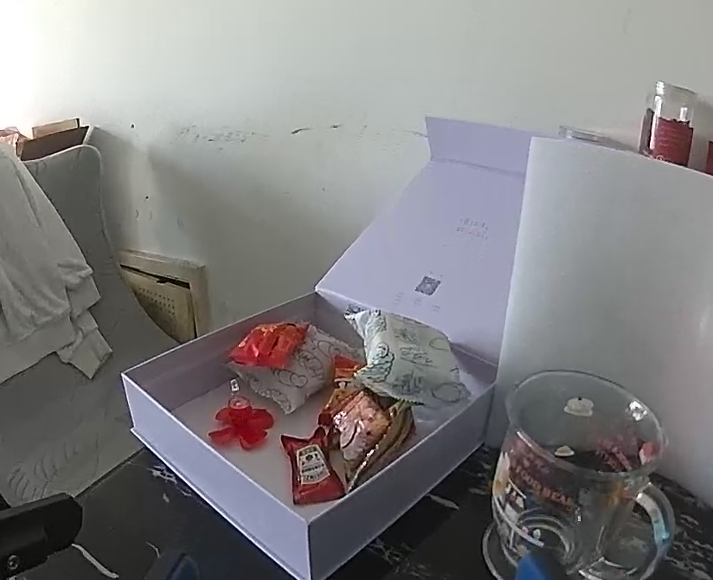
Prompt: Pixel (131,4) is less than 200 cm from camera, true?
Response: Yes.

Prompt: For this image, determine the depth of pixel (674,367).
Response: 34.8 cm.

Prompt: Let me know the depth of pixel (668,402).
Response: 35.6 cm.

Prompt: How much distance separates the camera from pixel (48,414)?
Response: 79.8 cm.

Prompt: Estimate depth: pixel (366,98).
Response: 74.3 cm.

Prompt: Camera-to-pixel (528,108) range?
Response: 62.7 cm.

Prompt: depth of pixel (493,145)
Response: 56.0 cm.

